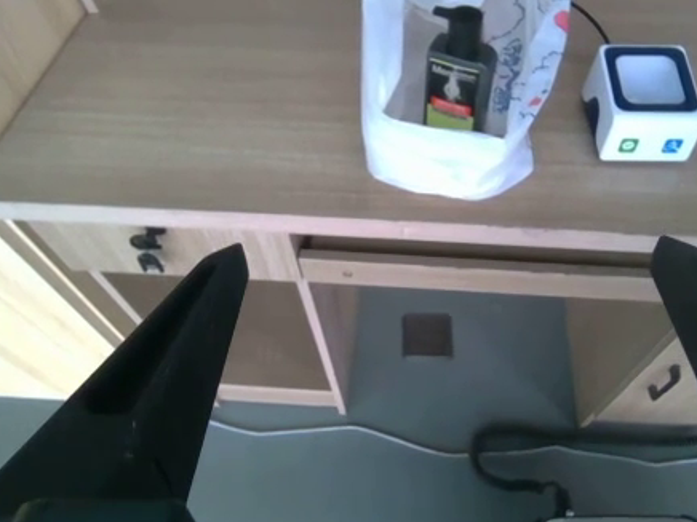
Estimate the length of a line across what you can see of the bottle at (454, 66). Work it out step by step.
Actual span ~ 6.3 cm
Edge pixels: (428, 64), (493, 71)
Span in pixels = sqrt((493 - 428)**2 + (71 - 64)**2) = 65 px
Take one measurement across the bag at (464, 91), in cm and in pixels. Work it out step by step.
Actual span ~ 17.3 cm
Edge pixels: (362, 91), (549, 91)
Span in pixels = 549 - 362 = 187 px
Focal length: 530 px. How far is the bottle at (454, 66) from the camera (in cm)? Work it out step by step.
Distance from the camera = focal length * actual span / span in pixels = 530 * 6.3 / 65 = 51.4 cm
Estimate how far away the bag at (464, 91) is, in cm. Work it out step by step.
Distance from the camera = focal length * actual span / span in pixels = 530 * 17.3 / 187 = 49.0 cm
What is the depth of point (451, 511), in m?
1.051
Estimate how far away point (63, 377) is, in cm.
99.6
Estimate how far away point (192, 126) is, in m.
0.587
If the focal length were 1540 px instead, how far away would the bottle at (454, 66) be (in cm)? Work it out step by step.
Distance from the camera = focal length * actual span / span in pixels = 1540 * 6.3 / 65 = 149.3 cm
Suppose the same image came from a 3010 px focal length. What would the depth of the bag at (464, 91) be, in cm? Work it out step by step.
Distance from the camera = focal length * actual span / span in pixels = 3010 * 17.3 / 187 = 278.5 cm
